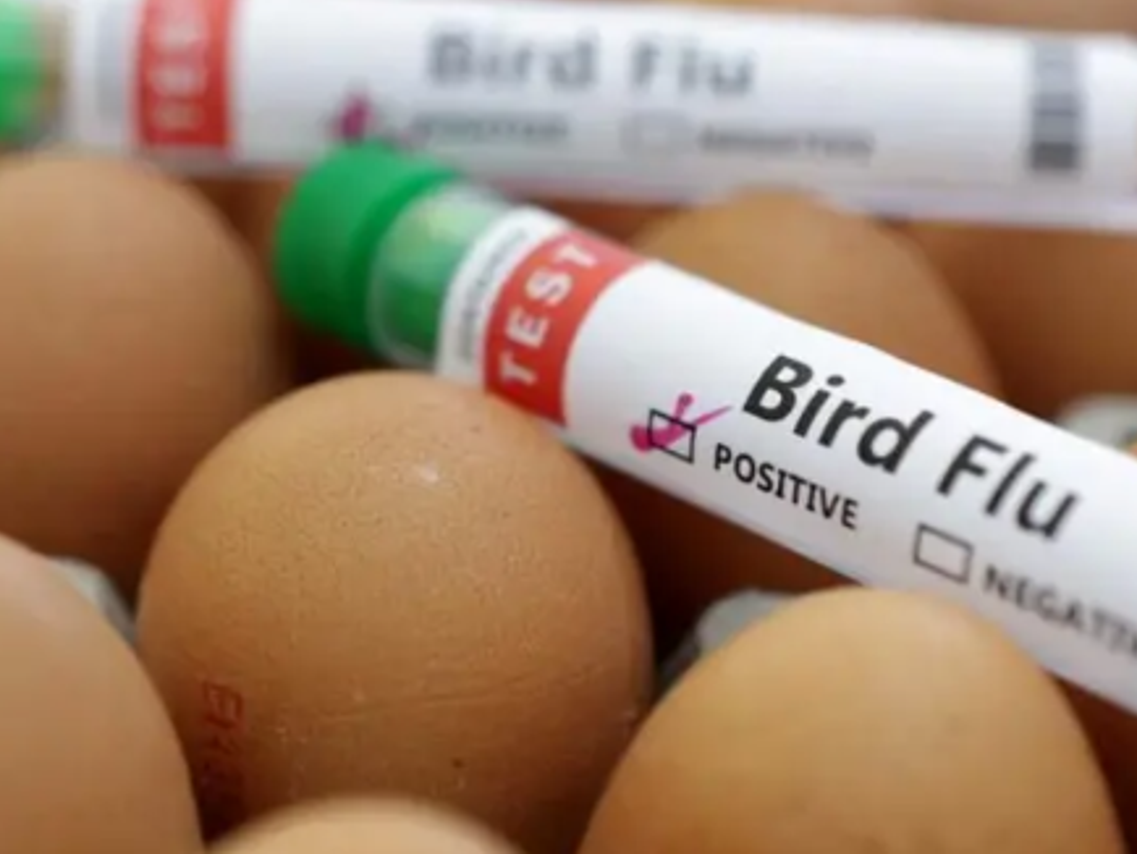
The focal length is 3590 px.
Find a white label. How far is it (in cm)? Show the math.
Location: (609, 90)
Edge pixels: (82, 58), (1135, 121)
Span in the image = √((1135 - 82)² + (121 - 58)²) = 1055 px
Actual span ≈ 9.9 cm
Distance from the camera = focal length × actual span / span in the image = 3590 × 9.9 / 1055 = 33.7 cm
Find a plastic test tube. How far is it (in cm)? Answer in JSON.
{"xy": [648, 103], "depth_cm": 33.5}
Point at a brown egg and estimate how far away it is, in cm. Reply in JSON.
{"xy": [51, 354], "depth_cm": 30.8}
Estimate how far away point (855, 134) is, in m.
0.33
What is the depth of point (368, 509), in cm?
27.7
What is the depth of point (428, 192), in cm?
32.3
